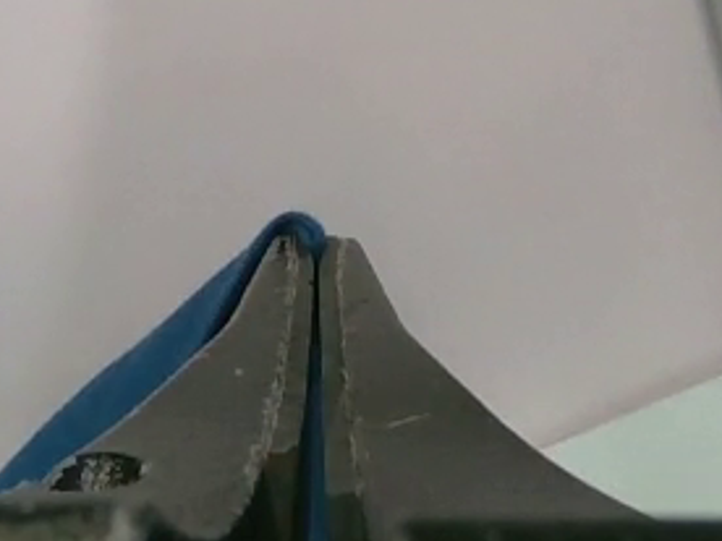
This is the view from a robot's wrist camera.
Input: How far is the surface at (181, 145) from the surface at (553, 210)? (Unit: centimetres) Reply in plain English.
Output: 25.4 cm
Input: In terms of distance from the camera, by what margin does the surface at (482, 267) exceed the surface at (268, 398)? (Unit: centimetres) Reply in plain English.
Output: Looks like 62.3 cm.
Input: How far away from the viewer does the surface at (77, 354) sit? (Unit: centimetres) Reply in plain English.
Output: The camera is 68.4 cm from the surface at (77, 354).
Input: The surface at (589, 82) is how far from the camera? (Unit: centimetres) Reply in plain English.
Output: 66.2 cm.
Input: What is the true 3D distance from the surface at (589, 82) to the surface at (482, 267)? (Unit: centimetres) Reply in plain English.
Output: About 14.3 cm, straight-line.
